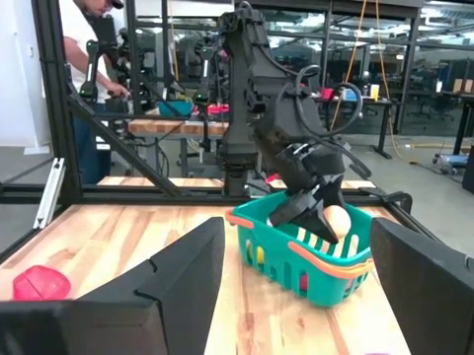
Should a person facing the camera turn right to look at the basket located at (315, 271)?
No
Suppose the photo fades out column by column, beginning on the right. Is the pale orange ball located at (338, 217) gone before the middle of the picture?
Yes
